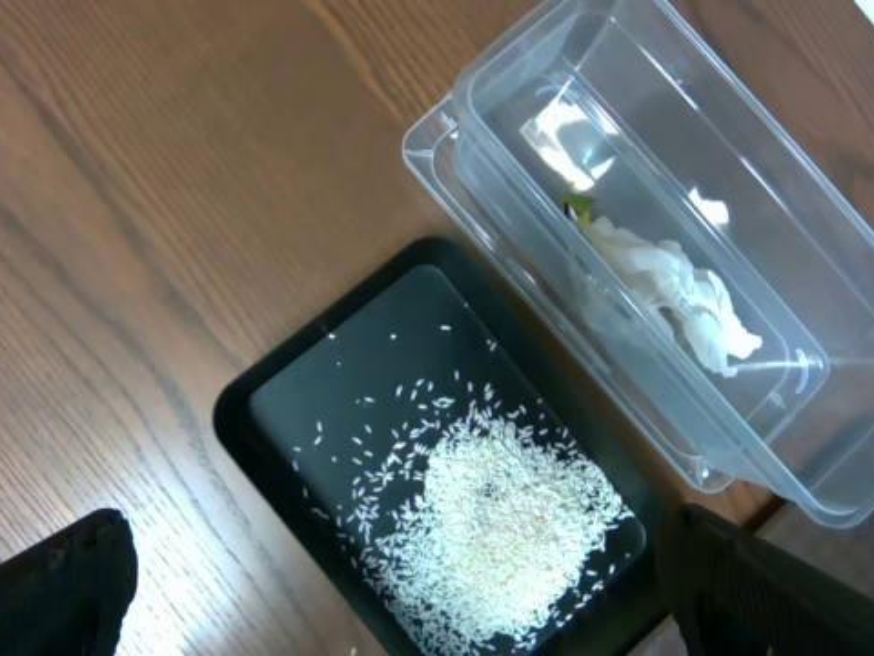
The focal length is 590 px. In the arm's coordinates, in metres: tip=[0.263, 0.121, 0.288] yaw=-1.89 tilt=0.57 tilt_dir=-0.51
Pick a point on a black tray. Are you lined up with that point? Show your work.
Black tray: at (426, 325)
Where the gripper would land: (335, 428)
Gap right in the image ≈ 0.060 m
Gap up in the image ≈ 0.069 m
Image right, in the arm's axes = (cos(yaw), sin(yaw)) = (cos(-1.89), sin(-1.89)) = (-0.314, -0.949)
Image up, in the arm's axes = (-sin(yaw), cos(yaw)) = (0.949, -0.314)
Move = gap right × image right + gap up × image up = 0.060 × (-0.314, -0.949) + 0.069 × (0.949, -0.314) = (0.047, -0.079) m
Goal = tip + move = (0.263, 0.121) + (0.047, -0.079) = (0.310, 0.042) m
Distance to move = √(0.047² + (-0.079)²) = 0.092 m
Lined up (within 0.02 m)? 0.092 ≥ 0.02, so no
